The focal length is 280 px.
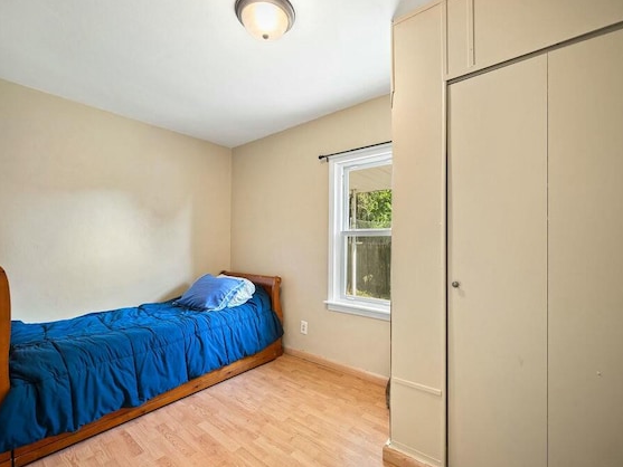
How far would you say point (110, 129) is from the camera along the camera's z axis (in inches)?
104

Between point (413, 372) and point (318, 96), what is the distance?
2.14m

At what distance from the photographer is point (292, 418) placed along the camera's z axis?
1.85 metres

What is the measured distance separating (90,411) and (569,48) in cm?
294

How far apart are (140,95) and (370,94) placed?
6.30 feet

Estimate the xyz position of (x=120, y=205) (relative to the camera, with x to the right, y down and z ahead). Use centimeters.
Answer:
(-183, -27, 269)

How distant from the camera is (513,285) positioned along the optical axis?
117 cm

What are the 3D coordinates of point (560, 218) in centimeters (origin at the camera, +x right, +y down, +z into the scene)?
(100, -6, 108)

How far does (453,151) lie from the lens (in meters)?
1.31

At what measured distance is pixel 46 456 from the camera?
153 cm

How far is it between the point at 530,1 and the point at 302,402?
2.59 m

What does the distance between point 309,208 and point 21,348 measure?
2.22 metres

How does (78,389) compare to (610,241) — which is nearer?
(610,241)

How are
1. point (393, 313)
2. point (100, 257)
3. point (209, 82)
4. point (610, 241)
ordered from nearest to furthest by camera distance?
point (610, 241), point (393, 313), point (209, 82), point (100, 257)

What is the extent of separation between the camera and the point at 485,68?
1242 millimetres

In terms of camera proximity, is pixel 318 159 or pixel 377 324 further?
pixel 318 159

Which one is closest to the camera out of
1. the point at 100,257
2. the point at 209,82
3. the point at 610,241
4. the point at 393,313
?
the point at 610,241

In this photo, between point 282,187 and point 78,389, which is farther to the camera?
point 282,187

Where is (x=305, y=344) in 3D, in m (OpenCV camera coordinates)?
(-0.05, 1.13, 2.80)

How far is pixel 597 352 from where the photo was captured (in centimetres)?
101

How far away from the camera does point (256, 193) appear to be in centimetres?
329

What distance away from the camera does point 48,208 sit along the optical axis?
2302mm

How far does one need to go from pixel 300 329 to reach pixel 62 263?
7.11ft
